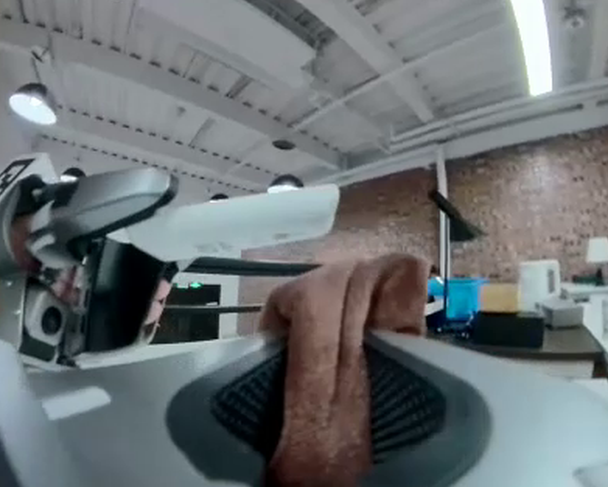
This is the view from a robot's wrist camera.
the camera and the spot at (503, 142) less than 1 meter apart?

no

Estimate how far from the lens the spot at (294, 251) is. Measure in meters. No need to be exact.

4.99

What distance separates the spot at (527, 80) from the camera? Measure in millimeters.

1479

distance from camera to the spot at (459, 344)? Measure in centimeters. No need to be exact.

57

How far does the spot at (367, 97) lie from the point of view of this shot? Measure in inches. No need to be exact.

94

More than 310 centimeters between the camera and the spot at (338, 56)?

no

